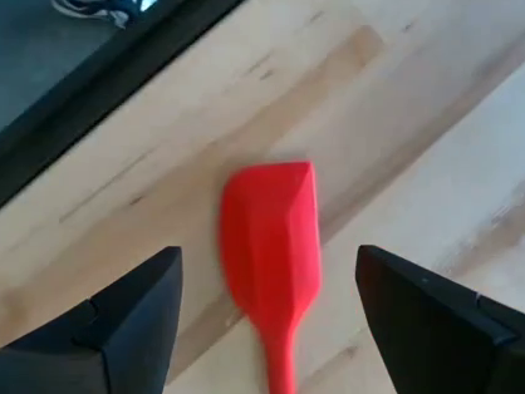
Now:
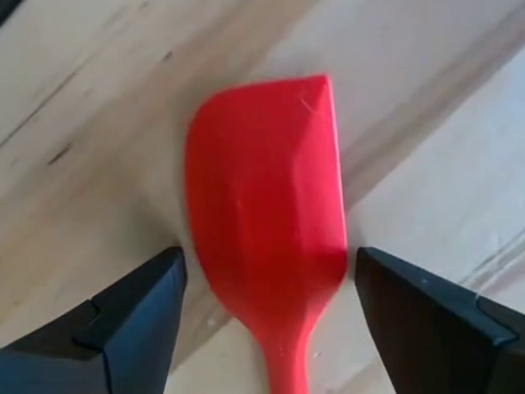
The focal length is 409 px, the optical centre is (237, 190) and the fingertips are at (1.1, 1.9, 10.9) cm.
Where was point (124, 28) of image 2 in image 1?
[187, 124]
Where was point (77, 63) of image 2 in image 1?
[153, 139]
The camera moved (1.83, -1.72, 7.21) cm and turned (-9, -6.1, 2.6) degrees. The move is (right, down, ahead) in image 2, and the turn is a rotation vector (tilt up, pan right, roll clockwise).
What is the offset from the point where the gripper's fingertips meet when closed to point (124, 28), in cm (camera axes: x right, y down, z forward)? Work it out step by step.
In image 1: (187, 124)
Lens distortion: small
Corrected for the turn = (187, 124) rotated by (9, 6.1, -2.6) degrees = (225, 58)
Parallax in x = 225 - 124 = 101 px
Pixels from centre = 225 - 237 = -12 px
Depth = (focal length · move right - pixels from centre · move ahead) / parallax = (409 · 1.83 - (-12) · 7.21) / 101 = (748.47 - (-86.52)) / 101 = 834.99 / 101 = 8.3 cm
Right of the camera = (x - centre x) · depth / focal length = (124 - 237) · 8.3 / 409 = -2.3 cm
Down from the camera = (y - centre y) · depth / focal length = (28 - 190) · 8.3 / 409 = -3.3 cm
Offset = (right, down, depth) - fingertips = (-2.3, -3.3, 8.3) - (1.1, 1.9, 10.9) = (-3.4, -5.2, -2.6) cm
Between the fingers? no
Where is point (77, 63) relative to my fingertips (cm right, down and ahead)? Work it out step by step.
In image 1: (153, 139)
Lens distortion: small
Corrected for the turn = (153, 139) rotated by (9, 6.1, -2.6) degrees = (192, 76)
Parallax in x = 192 - 77 = 115 px
Pixels from centre = 192 - 237 = -45 px
Depth = (focal length · move right - pixels from centre · move ahead) / parallax = (409 · 1.83 - (-45) · 7.21) / 115 = (748.47 - (-324.45)) / 115 = 1072.92 / 115 = 9.3 cm
Right of the camera = (x - centre x) · depth / focal length = (77 - 237) · 9.3 / 409 = -3.6 cm
Down from the camera = (y - centre y) · depth / focal length = (63 - 190) · 9.3 / 409 = -2.9 cm
Offset = (right, down, depth) - fingertips = (-3.6, -2.9, 9.3) - (1.1, 1.9, 10.9) = (-4.7, -4.8, -1.6) cm
Between the fingers? no
